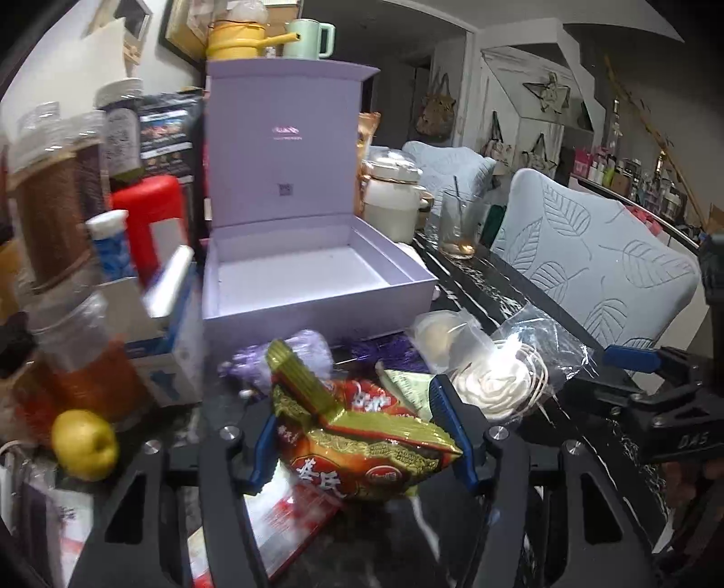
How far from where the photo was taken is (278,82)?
0.897 ft

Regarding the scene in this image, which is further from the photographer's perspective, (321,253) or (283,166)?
(321,253)

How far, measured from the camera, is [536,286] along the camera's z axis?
1.393 ft

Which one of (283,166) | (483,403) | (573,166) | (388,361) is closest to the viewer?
(483,403)

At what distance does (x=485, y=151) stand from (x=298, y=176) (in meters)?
1.995

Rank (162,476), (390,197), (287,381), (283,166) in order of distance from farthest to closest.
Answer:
(390,197), (283,166), (287,381), (162,476)

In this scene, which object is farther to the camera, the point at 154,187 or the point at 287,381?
the point at 154,187

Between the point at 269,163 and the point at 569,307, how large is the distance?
0.546 m

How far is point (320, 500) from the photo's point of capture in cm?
13.6

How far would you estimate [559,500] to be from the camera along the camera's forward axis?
44 millimetres

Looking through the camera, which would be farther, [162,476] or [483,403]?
[483,403]

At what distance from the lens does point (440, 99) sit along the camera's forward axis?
175.8 cm

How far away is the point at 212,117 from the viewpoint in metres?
0.265

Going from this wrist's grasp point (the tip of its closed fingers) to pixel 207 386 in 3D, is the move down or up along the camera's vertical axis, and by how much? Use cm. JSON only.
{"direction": "down", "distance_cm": 3.4}

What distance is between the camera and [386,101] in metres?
2.878

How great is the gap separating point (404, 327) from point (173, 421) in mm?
237

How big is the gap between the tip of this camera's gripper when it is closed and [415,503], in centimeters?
10.1

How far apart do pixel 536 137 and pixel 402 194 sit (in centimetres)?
243.6

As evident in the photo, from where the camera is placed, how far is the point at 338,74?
0.289 metres

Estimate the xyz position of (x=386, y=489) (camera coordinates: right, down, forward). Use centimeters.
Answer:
(0.9, 6.0, 7.7)

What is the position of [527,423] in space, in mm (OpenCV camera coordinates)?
(147, 104, 198)

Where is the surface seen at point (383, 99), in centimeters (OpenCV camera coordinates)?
(29.7, -273.2, 292.6)

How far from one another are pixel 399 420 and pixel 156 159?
38.6cm

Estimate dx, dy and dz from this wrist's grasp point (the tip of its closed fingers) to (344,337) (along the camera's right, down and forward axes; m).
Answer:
(-0.015, -0.006, 0.128)

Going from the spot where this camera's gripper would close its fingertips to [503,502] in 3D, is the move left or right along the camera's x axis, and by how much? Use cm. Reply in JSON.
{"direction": "right", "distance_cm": 3.2}

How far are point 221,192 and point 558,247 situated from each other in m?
0.584

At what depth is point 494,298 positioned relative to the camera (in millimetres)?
370
